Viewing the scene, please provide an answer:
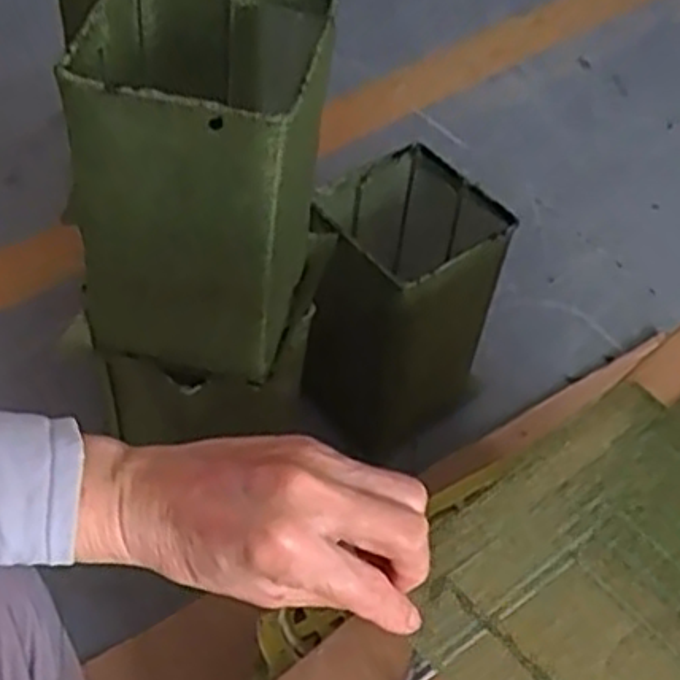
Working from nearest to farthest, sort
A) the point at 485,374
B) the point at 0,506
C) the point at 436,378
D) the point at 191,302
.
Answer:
the point at 0,506
the point at 191,302
the point at 436,378
the point at 485,374

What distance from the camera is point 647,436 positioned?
0.428 metres

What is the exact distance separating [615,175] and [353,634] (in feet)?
3.166

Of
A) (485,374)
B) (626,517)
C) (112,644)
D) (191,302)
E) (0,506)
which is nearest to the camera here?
(0,506)

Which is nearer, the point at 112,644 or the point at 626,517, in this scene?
the point at 626,517

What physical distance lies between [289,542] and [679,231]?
106.2 cm

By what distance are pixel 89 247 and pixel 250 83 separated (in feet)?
0.541

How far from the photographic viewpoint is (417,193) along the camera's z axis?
958 mm

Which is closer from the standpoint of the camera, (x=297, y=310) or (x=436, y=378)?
(x=297, y=310)

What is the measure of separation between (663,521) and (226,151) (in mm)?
322

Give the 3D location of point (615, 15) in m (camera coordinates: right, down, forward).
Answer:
(0.418, -0.493, 1.559)

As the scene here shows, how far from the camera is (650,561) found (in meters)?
0.391

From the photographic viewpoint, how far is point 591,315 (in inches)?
47.31

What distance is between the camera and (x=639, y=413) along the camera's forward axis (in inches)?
17.15

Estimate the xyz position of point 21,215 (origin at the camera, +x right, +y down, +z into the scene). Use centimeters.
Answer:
(-43.8, -17.0, 131.4)

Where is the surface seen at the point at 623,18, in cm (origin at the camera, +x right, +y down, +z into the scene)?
(42.9, -48.7, 155.5)

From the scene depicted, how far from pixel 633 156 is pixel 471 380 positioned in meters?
0.501

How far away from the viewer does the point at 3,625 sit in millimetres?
381

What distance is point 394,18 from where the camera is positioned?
1.623m

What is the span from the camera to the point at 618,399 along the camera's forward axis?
1.455 feet

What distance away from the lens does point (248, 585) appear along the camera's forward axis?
14.31 inches

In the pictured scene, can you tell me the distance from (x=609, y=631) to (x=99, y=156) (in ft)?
1.366

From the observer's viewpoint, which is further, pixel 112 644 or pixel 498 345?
pixel 498 345
